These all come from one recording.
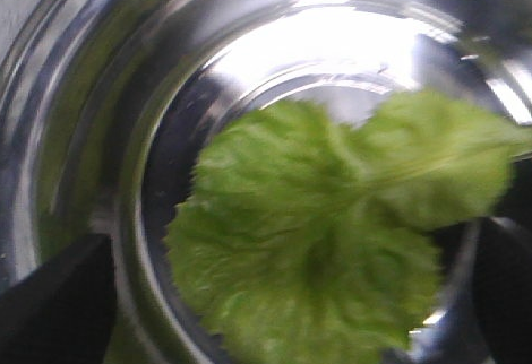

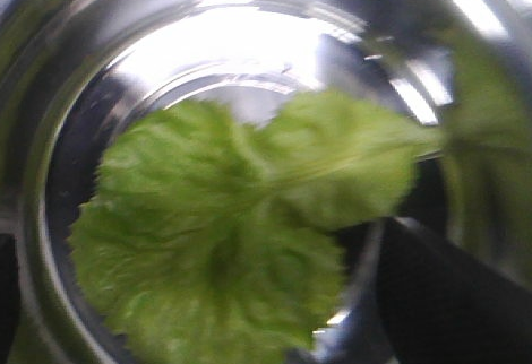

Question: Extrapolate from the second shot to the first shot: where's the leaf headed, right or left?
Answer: right

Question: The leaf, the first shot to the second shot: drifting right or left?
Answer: left

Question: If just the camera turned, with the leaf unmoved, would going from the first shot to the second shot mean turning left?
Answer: no

